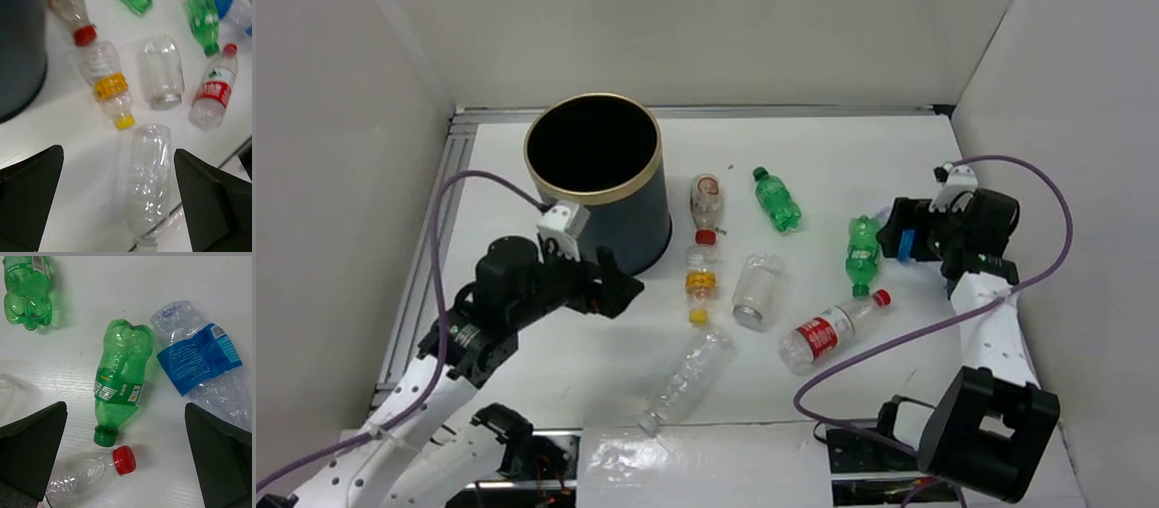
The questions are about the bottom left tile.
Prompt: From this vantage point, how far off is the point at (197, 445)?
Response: 12.0 cm

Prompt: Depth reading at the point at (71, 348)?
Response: 31.4 cm

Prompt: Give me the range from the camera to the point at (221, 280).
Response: 27.8 cm

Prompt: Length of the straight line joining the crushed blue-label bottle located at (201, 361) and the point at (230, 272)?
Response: 14.5 cm

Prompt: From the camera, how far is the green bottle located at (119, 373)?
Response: 23.3 cm

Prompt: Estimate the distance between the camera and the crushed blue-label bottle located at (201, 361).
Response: 23.7 cm

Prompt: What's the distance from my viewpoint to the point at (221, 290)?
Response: 27.6 cm

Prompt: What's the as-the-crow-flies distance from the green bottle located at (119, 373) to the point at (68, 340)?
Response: 12.7 cm

